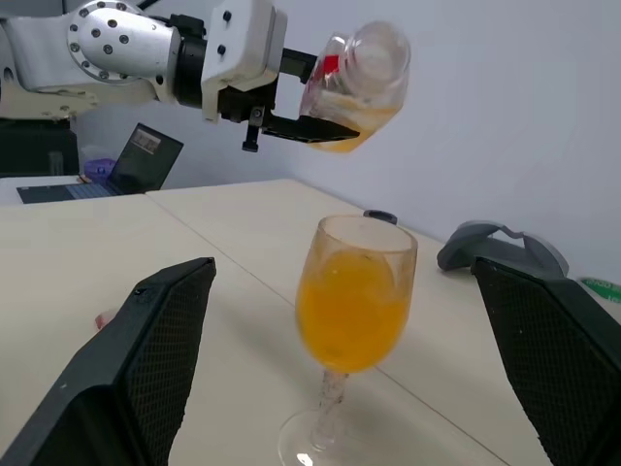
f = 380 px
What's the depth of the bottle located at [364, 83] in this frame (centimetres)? 22.4 centimetres
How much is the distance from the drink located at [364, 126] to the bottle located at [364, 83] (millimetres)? 51 millimetres
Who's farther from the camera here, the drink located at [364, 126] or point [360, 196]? Point [360, 196]
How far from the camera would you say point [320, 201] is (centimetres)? 77.9 centimetres
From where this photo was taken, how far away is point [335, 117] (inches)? 10.7 inches
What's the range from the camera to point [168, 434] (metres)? 0.071 metres
